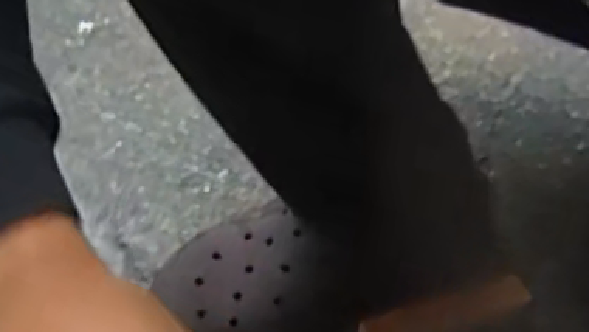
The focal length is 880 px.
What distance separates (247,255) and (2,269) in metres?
0.285

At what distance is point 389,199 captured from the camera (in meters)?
0.610

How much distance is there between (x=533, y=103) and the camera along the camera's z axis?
82.3 cm

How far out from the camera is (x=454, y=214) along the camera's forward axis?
64.8cm

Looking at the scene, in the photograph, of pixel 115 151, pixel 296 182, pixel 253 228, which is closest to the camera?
pixel 296 182

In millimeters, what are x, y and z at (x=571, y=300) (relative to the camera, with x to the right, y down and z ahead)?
(196, 95, 642)

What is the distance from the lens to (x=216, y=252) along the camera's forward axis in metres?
0.628

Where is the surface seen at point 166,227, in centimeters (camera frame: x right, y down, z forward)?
(-10.3, 4.9, 70.0)

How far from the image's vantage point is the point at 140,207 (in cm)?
71.1

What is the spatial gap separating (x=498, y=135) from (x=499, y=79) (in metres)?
0.070

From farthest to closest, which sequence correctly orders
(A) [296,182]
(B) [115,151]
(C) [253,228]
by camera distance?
(B) [115,151] > (C) [253,228] > (A) [296,182]

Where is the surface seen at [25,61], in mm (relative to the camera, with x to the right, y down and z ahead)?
(-129, -50, 414)

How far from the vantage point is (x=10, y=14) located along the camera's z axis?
0.417 m

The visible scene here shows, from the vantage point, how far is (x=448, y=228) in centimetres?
65.0

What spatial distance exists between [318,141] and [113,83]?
0.325 metres

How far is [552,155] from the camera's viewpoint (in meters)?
0.771

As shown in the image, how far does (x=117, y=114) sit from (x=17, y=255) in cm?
43.6

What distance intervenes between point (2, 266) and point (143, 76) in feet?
1.602

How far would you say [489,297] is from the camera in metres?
0.649

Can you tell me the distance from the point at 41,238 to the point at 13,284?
22 millimetres

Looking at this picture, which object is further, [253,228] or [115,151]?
[115,151]

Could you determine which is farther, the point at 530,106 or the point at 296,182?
the point at 530,106
